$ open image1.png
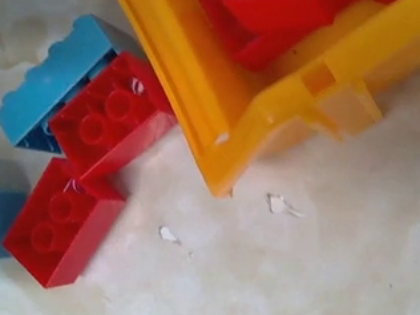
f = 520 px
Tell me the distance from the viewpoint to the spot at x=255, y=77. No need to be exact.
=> 21 centimetres
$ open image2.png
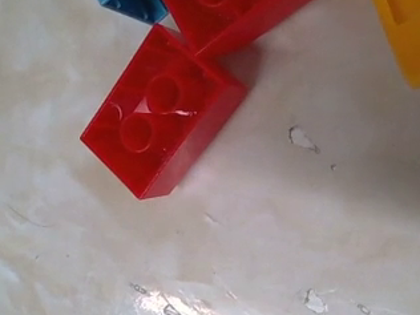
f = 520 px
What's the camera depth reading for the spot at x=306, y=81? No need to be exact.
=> 17 centimetres
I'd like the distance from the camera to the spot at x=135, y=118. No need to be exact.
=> 17 centimetres
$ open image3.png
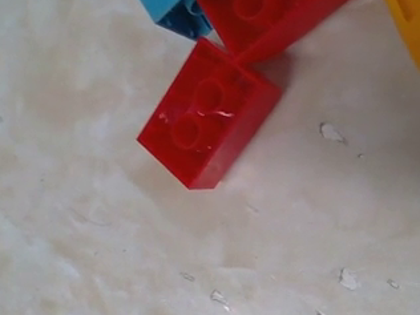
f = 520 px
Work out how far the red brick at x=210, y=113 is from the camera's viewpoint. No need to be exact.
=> 19 centimetres
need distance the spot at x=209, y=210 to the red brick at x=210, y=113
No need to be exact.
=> 4 centimetres
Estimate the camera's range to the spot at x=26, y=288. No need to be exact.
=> 27 centimetres
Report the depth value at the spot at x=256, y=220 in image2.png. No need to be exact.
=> 18 centimetres
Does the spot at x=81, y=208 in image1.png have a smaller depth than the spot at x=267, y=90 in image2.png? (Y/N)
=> N
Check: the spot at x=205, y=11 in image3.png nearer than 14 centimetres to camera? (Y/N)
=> N
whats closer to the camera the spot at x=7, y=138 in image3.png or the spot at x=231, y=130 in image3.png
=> The spot at x=231, y=130 in image3.png
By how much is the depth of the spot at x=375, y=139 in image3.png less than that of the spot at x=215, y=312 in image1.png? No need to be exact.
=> 3 centimetres
